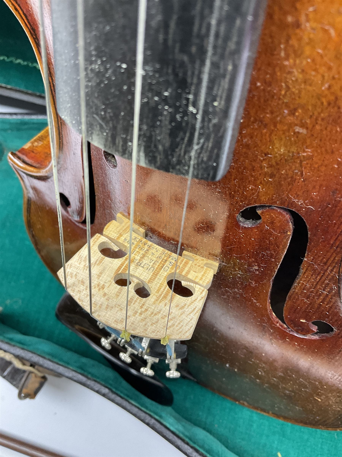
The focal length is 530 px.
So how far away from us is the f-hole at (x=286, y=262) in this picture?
approx. 21.4 cm

